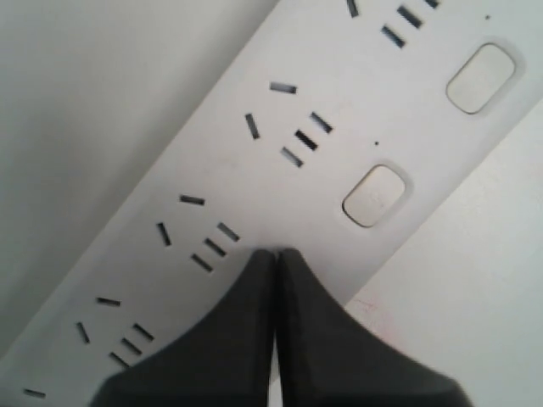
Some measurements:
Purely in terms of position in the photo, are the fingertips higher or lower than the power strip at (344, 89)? The fingertips are lower in the photo.
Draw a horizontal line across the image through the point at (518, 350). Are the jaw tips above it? Yes.
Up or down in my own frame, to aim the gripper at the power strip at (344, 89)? Move up.
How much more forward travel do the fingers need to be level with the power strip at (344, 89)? 0.6 cm.
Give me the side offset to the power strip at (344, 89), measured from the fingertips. 1.7 cm right, approximately.
